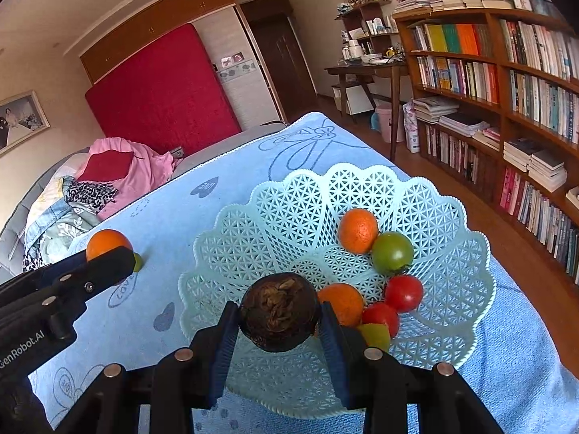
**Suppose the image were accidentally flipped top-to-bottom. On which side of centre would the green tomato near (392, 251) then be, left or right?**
right

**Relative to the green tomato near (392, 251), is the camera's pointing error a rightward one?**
no

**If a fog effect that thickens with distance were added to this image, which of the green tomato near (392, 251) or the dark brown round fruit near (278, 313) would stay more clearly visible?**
the dark brown round fruit

